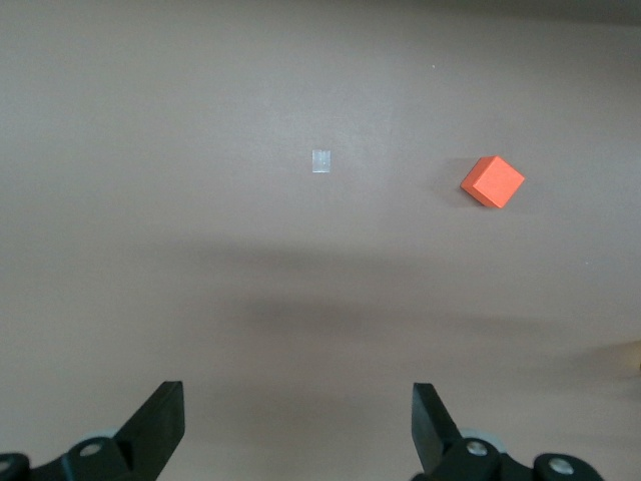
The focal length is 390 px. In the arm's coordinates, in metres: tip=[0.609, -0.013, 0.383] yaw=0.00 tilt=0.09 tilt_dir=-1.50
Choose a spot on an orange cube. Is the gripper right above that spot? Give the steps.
Orange cube: pixel (493, 180)
Where the gripper would land: (314, 240)
Offset right in the picture ≈ 0.231 m
Offset up in the picture ≈ 0.080 m
Picture right, in the arm's axes = (cos(yaw), sin(yaw)) = (cos(0.00), sin(0.00)) = (1.000, 0.000)
Picture up, in the arm's axes = (-sin(yaw), cos(yaw)) = (0.000, 1.000)
Move = offset right × picture right + offset up × picture up = 0.231 × (1.000, 0.000) + 0.080 × (0.000, 1.000) = (0.231, 0.080) m
Goal = tip + move = (0.609, -0.013) + (0.231, 0.080) = (0.840, 0.067) m
Length of the move = √(0.231² + 0.080²) = 0.244 m
Lined up (within 0.02 m)? 0.244 ≥ 0.02, so no
